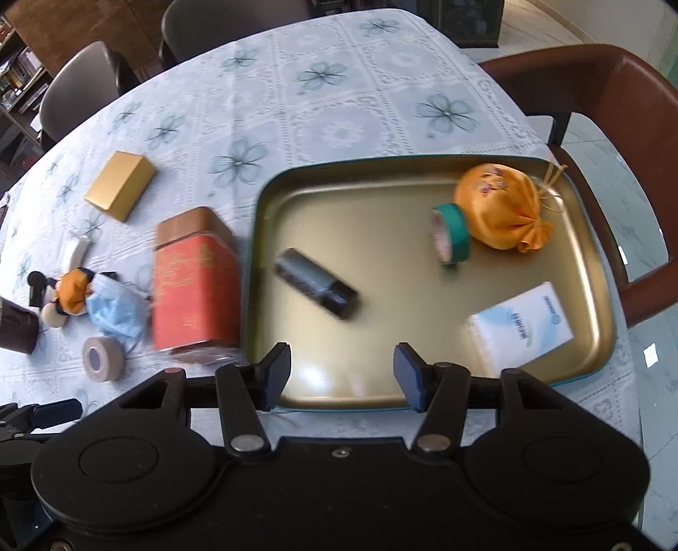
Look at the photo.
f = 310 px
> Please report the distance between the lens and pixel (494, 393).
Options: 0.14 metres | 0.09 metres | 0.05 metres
0.09 metres
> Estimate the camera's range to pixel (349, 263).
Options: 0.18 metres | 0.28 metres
0.28 metres
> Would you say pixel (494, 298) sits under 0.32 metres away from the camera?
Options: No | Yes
Yes
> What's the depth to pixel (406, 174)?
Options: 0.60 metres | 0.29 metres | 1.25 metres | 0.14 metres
0.29 metres
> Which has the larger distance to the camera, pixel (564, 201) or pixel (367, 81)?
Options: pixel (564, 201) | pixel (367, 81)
pixel (367, 81)
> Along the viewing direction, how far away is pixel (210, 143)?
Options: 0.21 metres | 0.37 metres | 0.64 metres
0.37 metres
